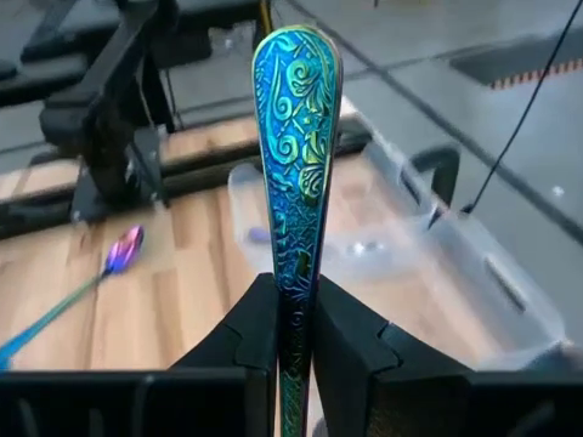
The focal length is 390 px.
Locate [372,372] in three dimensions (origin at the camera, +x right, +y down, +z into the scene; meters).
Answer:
(0.013, 0.025, 0.064)

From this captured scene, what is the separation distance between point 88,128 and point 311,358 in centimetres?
44.3

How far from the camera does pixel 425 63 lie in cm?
276.8

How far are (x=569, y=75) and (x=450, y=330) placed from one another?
278.3cm

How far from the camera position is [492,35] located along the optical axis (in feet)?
9.940

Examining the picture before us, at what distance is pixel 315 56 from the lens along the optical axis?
7.7 cm

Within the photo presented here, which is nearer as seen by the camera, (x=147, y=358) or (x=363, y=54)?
(x=147, y=358)

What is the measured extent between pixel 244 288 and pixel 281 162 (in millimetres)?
358

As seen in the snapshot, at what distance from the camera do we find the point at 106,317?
1.343 ft

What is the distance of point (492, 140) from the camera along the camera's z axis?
2.040 meters

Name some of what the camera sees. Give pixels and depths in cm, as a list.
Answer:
- teal-handled spoon (295,145): 8.2 cm

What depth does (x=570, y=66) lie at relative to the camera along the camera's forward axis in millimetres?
2585

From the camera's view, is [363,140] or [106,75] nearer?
[106,75]

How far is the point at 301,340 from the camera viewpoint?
9.4 centimetres

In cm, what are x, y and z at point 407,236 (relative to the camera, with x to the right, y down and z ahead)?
(13.3, 2.0, 46.6)

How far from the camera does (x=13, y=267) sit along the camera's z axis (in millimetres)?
471

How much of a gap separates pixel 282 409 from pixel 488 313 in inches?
13.51

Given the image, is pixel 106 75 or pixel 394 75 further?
pixel 394 75
